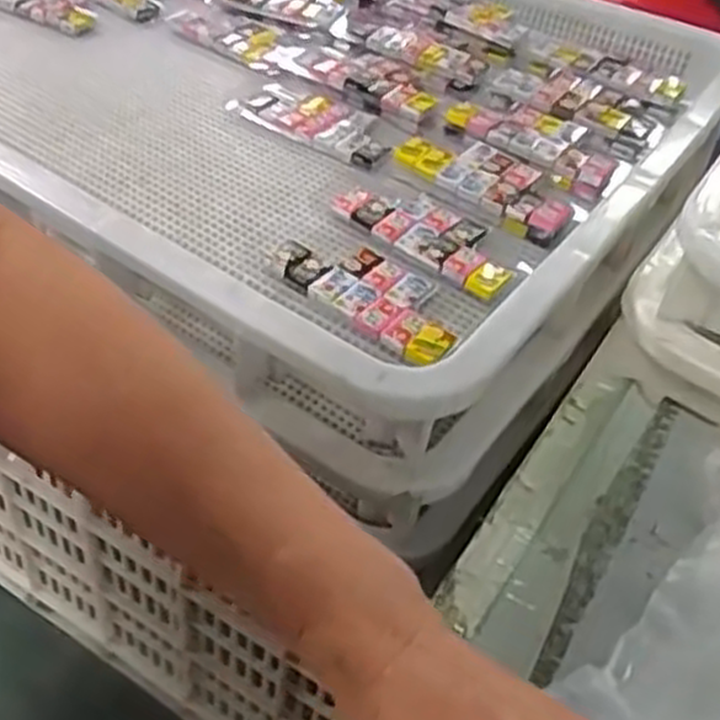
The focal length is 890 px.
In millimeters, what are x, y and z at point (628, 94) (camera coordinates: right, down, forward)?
(201, -200, 671)

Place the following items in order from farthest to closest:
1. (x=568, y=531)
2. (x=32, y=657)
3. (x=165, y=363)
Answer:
(x=32, y=657) > (x=568, y=531) > (x=165, y=363)

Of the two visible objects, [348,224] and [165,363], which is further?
[348,224]

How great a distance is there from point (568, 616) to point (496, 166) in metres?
0.289

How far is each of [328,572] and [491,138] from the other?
39.8cm

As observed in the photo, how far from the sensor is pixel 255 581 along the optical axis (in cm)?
29.4

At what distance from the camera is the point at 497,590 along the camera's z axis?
435mm

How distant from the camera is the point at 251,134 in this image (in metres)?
0.624

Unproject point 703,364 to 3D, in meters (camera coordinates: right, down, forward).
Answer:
(0.174, 0.002, 0.464)

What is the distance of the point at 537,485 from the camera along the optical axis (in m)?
0.483

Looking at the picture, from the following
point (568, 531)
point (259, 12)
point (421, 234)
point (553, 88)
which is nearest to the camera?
point (568, 531)

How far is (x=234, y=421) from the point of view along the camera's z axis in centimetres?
31.3

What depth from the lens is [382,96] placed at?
2.114ft

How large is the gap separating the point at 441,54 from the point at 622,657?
0.475m

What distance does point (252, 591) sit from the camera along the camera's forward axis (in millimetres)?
295

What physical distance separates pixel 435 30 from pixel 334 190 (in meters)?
0.248

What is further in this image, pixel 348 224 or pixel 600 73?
pixel 600 73

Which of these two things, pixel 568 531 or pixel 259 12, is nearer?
pixel 568 531

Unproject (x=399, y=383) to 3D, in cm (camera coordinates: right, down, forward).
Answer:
(1.7, 1.0, 39.9)

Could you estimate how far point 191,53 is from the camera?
0.706 metres

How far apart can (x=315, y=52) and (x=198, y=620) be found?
1.767 ft

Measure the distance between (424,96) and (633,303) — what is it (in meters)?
0.243

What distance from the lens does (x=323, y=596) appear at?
289 mm
